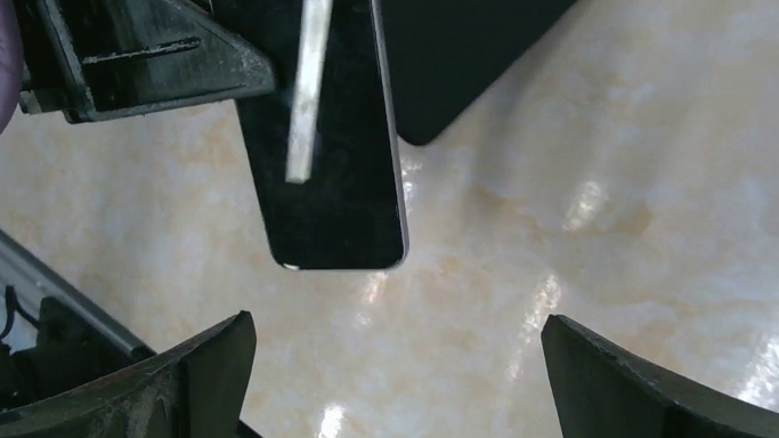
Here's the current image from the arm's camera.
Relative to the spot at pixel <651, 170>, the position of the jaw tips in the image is lower.
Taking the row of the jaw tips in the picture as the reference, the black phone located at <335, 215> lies above it.
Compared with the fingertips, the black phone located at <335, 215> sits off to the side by 3.0 centimetres to the left.
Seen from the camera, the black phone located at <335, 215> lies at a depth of 22.1 centimetres.
